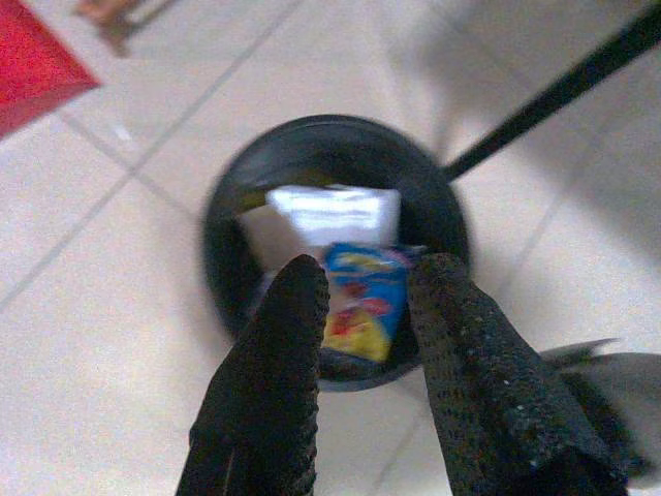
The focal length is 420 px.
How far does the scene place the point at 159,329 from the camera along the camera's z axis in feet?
1.82

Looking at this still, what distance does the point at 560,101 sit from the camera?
347mm

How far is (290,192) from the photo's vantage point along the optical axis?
1.485ft

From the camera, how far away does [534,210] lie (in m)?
0.67

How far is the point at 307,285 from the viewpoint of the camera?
8.7cm

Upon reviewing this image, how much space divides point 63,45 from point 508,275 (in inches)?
28.35

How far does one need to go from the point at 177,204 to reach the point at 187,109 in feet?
0.46

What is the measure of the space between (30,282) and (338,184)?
1.378 feet

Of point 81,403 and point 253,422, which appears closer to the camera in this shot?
point 253,422

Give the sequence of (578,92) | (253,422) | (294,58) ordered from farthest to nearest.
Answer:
(294,58)
(578,92)
(253,422)

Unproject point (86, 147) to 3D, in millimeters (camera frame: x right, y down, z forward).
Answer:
(-339, -139, 576)

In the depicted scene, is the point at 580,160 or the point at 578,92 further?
the point at 580,160

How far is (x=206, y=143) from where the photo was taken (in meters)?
0.60

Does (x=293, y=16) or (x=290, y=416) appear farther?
(x=293, y=16)

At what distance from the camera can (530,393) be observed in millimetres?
60

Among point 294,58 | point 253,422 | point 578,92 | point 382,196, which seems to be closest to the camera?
point 253,422

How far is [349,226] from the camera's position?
0.47 meters

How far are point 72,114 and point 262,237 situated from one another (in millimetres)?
349

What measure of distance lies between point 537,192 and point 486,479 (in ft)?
2.28

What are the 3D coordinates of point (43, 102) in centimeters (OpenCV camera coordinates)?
(-39.0, -19.7, 56.7)

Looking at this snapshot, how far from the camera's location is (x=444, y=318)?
0.250ft

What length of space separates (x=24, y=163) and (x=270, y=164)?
14.72 inches

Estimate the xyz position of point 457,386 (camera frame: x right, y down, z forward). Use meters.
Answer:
(0.020, 0.022, 0.067)
